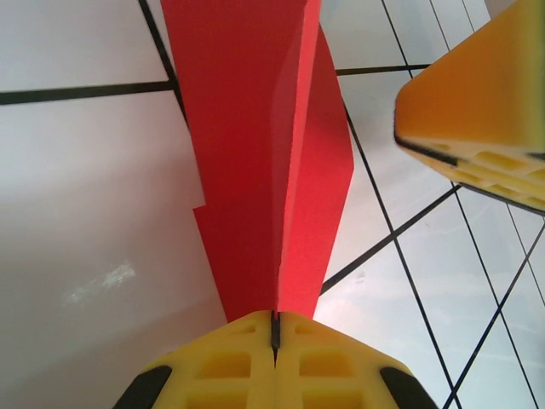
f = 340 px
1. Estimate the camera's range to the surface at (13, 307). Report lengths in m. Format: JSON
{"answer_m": 0.085}
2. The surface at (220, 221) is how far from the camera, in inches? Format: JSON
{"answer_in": 4.8}
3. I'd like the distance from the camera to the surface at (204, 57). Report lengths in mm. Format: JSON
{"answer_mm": 137}
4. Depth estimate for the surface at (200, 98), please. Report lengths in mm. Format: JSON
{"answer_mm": 132}
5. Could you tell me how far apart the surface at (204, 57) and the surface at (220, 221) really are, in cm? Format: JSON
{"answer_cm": 6.9}
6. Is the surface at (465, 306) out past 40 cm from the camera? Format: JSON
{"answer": false}
